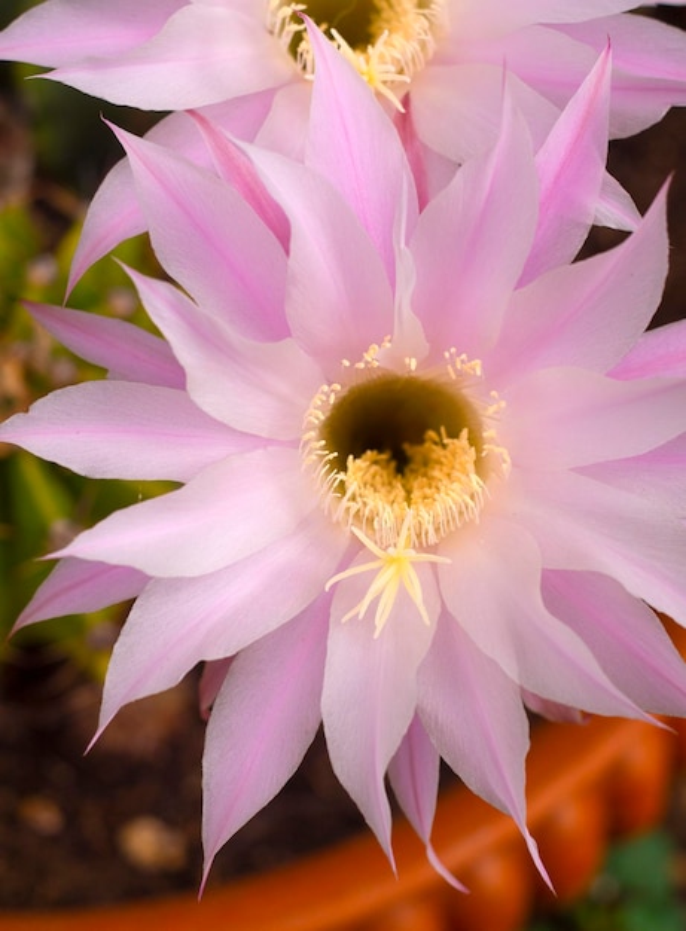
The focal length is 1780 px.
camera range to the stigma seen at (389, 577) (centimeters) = 23.6
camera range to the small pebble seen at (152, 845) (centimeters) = 42.7
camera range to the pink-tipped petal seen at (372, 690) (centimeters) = 23.6
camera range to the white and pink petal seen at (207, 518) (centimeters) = 23.0
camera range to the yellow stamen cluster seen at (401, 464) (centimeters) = 27.6
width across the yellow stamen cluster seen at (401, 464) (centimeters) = 3.0
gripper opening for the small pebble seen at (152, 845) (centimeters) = 1.3
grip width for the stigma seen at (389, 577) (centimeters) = 1.6
